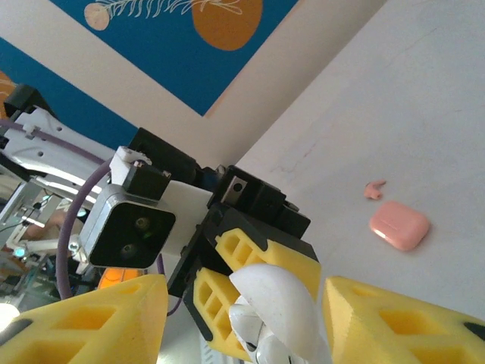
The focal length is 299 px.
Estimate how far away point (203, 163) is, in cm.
82.5
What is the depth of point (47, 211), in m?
0.918
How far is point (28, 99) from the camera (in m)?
0.330
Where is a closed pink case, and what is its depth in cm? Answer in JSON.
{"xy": [399, 225], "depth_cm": 32.0}
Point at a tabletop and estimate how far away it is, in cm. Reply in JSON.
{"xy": [424, 114], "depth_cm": 39.5}
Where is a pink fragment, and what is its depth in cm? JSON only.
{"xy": [373, 189], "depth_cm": 38.3}
